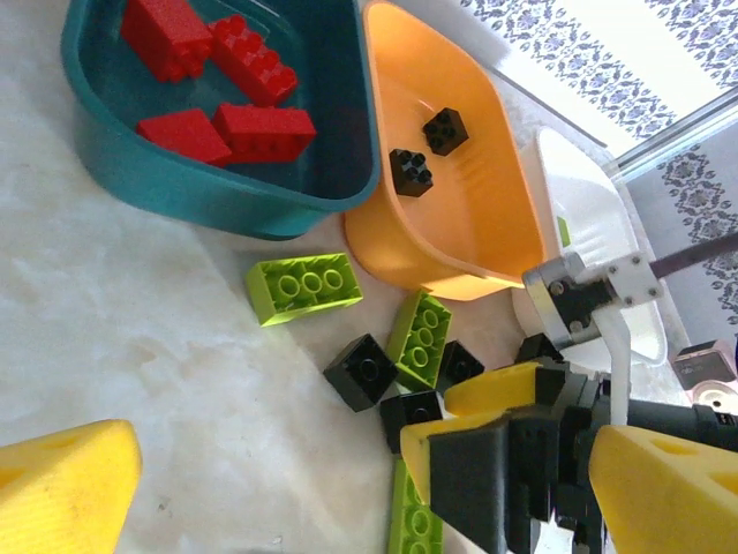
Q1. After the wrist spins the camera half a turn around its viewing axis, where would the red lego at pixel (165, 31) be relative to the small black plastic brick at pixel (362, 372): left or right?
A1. right

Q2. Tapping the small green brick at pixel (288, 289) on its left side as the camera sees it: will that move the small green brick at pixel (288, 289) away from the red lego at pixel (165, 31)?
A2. yes

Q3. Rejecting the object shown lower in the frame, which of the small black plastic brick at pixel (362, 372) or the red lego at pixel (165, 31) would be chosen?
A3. the red lego

